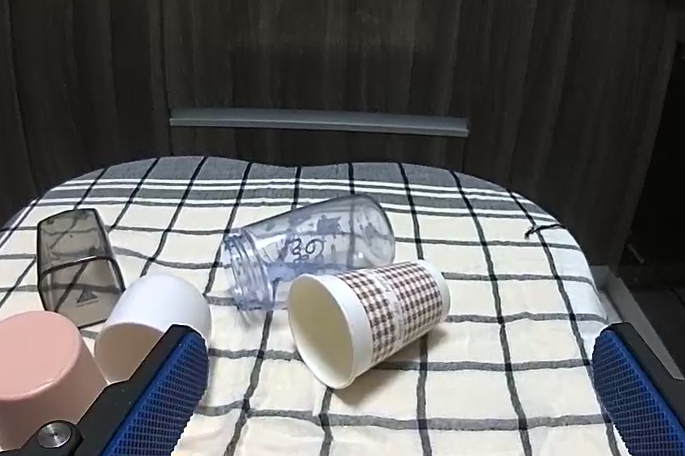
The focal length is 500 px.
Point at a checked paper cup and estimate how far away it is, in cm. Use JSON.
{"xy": [368, 319], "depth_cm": 28.4}
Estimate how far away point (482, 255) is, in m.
0.451
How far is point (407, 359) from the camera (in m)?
0.328
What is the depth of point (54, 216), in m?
0.347
